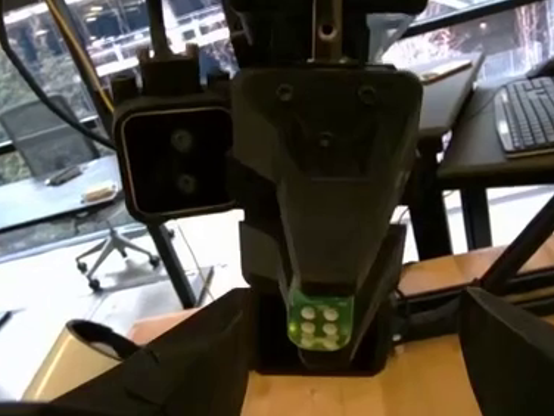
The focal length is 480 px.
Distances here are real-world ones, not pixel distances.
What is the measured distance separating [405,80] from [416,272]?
0.647 metres

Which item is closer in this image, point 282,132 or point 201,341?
point 201,341

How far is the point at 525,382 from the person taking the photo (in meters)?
0.075

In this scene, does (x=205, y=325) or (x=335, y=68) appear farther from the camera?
(x=335, y=68)

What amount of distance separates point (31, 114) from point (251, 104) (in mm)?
3338

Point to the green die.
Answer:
[323,322]

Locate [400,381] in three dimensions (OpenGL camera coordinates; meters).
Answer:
(0.153, -0.215, -0.575)

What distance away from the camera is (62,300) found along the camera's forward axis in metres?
3.175

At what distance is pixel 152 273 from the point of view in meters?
3.161

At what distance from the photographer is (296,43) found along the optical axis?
0.604 feet

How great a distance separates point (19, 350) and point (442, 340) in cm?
285.8

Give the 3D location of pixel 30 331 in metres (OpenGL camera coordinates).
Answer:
(-1.506, -0.756, -2.970)

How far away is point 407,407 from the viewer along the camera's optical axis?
1.752ft

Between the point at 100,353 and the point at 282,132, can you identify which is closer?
the point at 282,132

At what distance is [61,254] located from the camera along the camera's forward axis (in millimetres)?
3839

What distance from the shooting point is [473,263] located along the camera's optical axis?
74.2 centimetres

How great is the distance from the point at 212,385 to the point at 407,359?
584mm

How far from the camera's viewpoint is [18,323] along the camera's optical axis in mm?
3089
